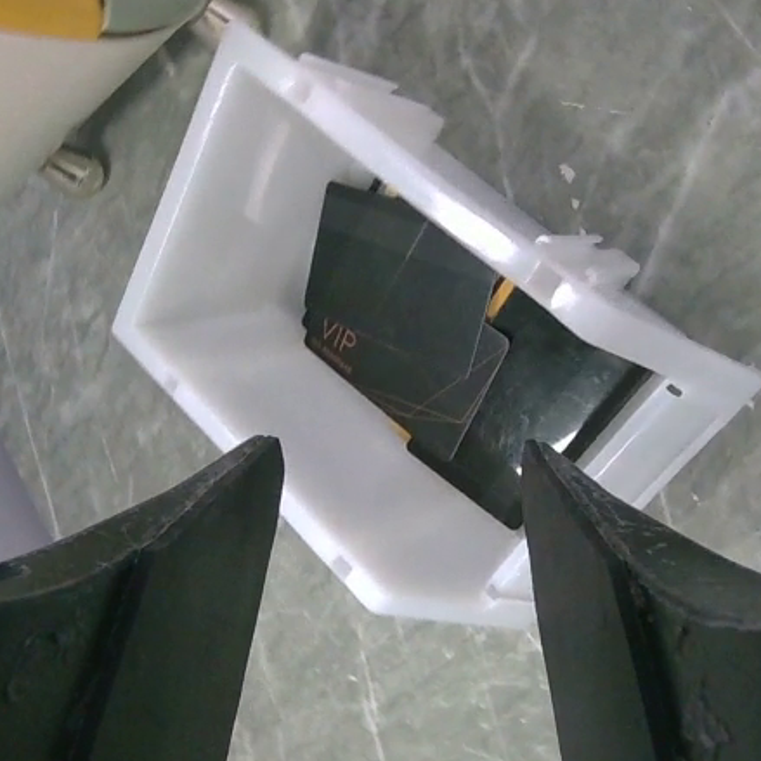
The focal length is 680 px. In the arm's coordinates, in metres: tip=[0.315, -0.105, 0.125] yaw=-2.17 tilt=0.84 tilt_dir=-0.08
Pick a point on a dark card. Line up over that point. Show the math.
Dark card: pixel (432, 401)
Where the gripper would land: (572, 387)
Gap right in the image: about -0.053 m
Gap up in the image: about -0.009 m
Image right, in the arm's axes = (cos(yaw), sin(yaw)) = (cos(-2.17), sin(-2.17)) = (-0.564, -0.826)
Image up, in the arm's axes = (-sin(yaw), cos(yaw)) = (0.826, -0.564)
Move = gap right * image right + gap up * image up = -0.053 * (-0.564, -0.826) + (-0.009) * (0.826, -0.564) = (0.022, 0.049) m
New position = tip + move = (0.315, -0.105) + (0.022, 0.049) = (0.337, -0.056) m
Distance to move = sqrt(0.022^2 + 0.049^2) = 0.054 m
Already lined up (within 0.02 m)? 0.054 >= 0.02, so no
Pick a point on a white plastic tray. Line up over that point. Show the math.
White plastic tray: pixel (285, 125)
Where the gripper would land: (572, 387)
Gap right in the image: about -0.089 m
Gap up in the image: about 0.087 m
Image right, in the arm's axes = (cos(yaw), sin(yaw)) = (cos(-2.17), sin(-2.17)) = (-0.564, -0.826)
Image up, in the arm's axes = (-sin(yaw), cos(yaw)) = (0.826, -0.564)
Move = gap right * image right + gap up * image up = -0.089 * (-0.564, -0.826) + 0.087 * (0.826, -0.564) = (0.122, 0.024) m
New position = tip + move = (0.315, -0.105) + (0.122, 0.024) = (0.437, -0.081) m
Distance to move = sqrt(0.122^2 + 0.024^2) = 0.124 m
Already lined up (within 0.02 m)? 0.124 >= 0.02, so no
